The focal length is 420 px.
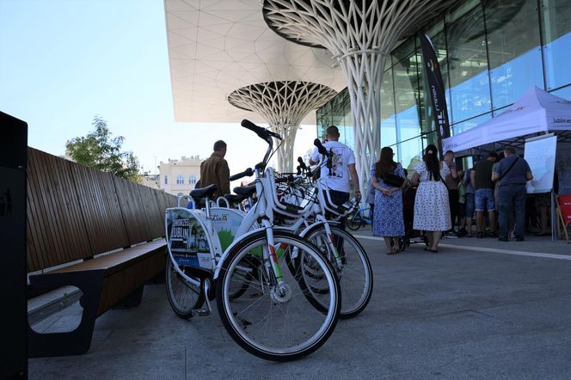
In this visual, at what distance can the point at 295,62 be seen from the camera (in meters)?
22.7

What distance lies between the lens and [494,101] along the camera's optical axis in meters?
13.6

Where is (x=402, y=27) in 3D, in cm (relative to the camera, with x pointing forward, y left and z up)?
(1609, -446, 616)

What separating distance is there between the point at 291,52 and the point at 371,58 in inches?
263

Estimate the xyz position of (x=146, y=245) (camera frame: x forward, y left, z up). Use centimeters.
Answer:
(469, 154, -61)

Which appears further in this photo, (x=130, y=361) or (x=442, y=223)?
(x=442, y=223)

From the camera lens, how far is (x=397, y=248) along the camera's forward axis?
7207mm

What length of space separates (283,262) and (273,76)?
23.1m

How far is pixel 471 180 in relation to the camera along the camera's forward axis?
9391 mm

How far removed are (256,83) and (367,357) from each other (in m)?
25.3

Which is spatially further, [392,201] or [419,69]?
[419,69]

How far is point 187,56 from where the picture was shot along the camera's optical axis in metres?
21.5

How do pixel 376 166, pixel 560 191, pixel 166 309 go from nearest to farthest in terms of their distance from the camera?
pixel 166 309 → pixel 376 166 → pixel 560 191

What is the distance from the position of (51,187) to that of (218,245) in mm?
1249

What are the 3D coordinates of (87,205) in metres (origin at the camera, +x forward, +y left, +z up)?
(3.55, 1.66, -0.13)

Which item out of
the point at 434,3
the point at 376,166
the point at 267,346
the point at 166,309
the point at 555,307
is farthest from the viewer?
the point at 434,3

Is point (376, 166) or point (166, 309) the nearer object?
point (166, 309)

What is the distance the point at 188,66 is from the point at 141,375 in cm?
2243

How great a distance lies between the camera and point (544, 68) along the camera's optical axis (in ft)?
39.0

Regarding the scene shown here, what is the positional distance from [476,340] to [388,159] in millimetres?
4278

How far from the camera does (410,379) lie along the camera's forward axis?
2025 millimetres

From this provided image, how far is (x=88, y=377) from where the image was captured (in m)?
2.25

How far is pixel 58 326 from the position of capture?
332cm
